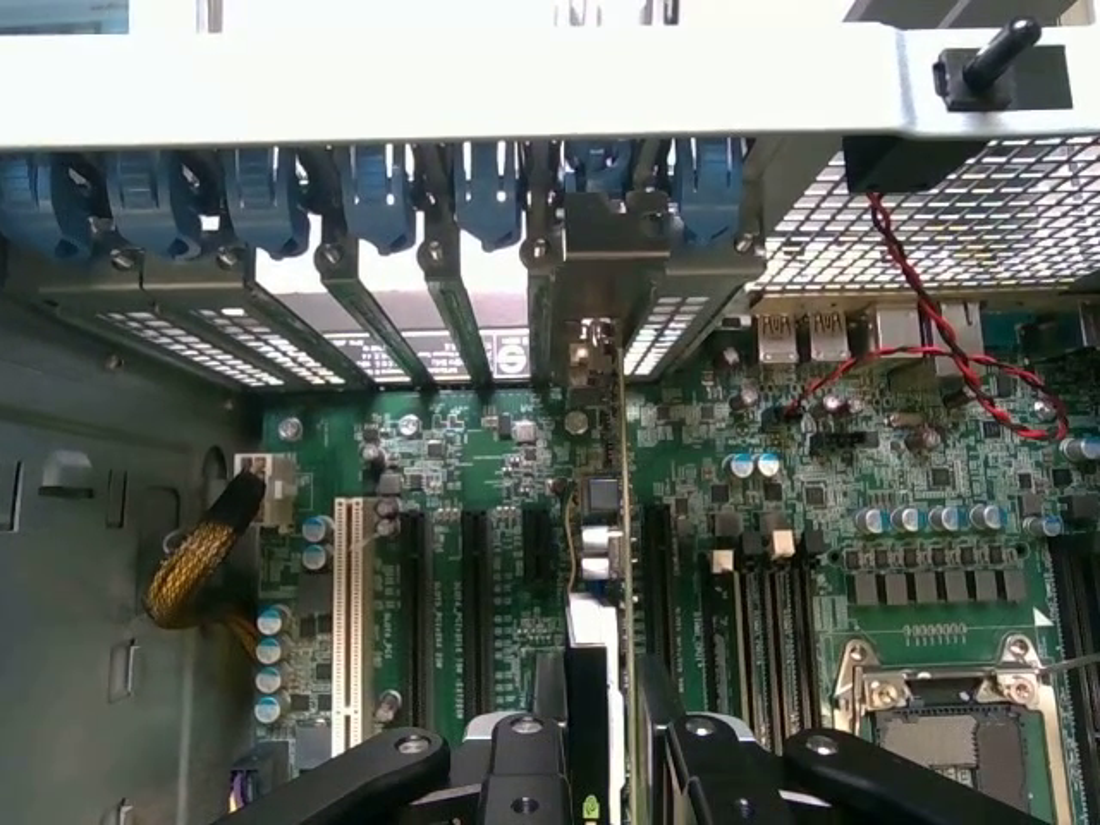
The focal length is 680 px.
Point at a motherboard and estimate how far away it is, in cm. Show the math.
Position in the image: (868, 566)
Edges: (260, 589), (1087, 589)
Span in pixels = 1087 − 260 = 827 px
Actual span ≈ 28.5 cm
Depth = focal length × actual span ÷ span in pixels = 680 × 28.5 ÷ 827 = 23.4 cm
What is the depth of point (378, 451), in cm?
23.7
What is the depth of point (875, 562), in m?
0.233
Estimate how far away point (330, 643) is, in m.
0.226
